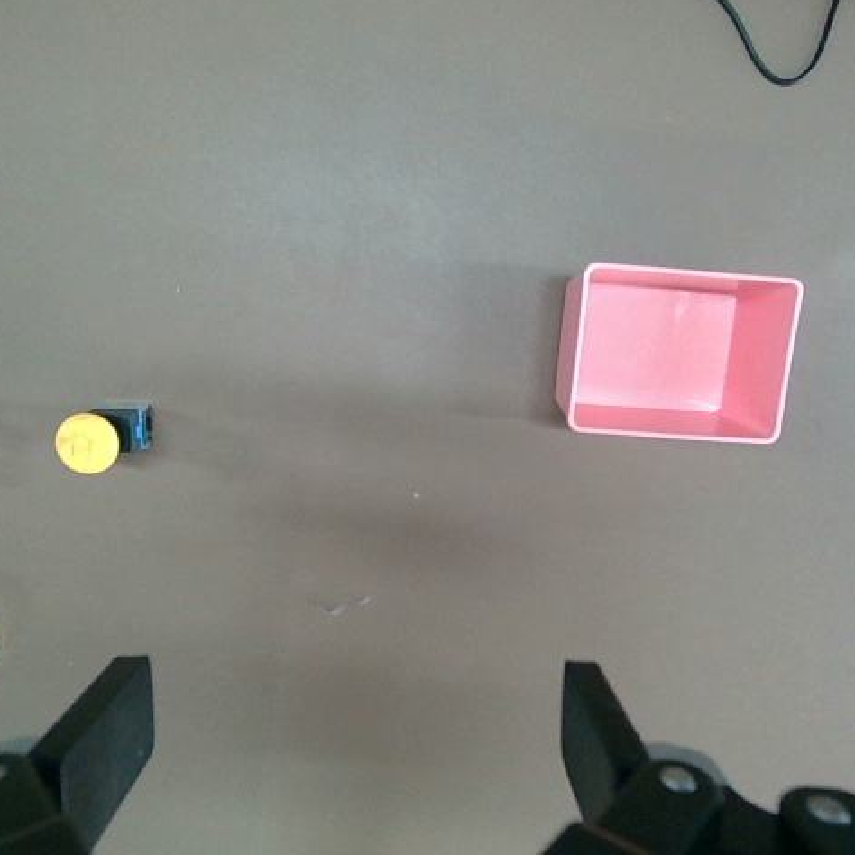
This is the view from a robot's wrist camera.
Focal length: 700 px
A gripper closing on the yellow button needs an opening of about 3.8 centimeters.
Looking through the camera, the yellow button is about 43.6 centimeters away.
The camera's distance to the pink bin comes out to 51.9 centimeters.
